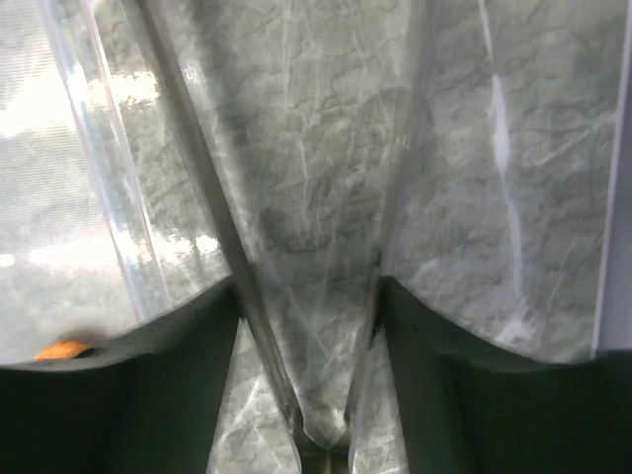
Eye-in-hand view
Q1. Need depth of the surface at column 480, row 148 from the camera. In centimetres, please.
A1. 13.2 centimetres

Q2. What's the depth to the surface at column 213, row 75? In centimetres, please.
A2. 12.5 centimetres

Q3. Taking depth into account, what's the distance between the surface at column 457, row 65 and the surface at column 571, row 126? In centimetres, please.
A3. 4.4 centimetres

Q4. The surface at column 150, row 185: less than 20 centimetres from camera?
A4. Yes

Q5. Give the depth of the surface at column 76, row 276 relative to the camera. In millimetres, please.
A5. 152 millimetres

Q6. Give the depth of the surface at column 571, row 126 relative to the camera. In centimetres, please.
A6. 12.9 centimetres

